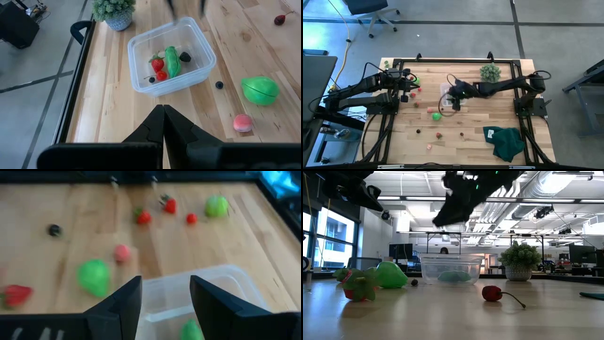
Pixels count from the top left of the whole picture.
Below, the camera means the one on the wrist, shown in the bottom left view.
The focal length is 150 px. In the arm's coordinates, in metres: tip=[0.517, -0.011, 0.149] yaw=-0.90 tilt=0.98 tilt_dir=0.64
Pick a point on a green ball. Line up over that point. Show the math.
Green ball: at (93, 276)
Going straight down, the gripper lands at: (156, 325)
Offset right in the image ~ -0.096 m
Offset up in the image ~ 0.058 m
Image right, in the arm's axes = (cos(yaw), sin(yaw)) = (cos(-0.90), sin(-0.90)) = (0.622, -0.783)
Image up, in the arm's axes = (-sin(yaw), cos(yaw)) = (0.783, 0.622)
Move = offset right * image right + offset up * image up = -0.096 * (0.622, -0.783) + 0.058 * (0.783, 0.622) = (-0.014, 0.111) m
Goal = tip + move = (0.517, -0.011) + (-0.014, 0.111) = (0.503, 0.100) m
Length of the move = sqrt((-0.014)**2 + 0.111**2) = 0.112 m
Lined up to begin with (within 0.02 m)? 0.112 >= 0.02, so no
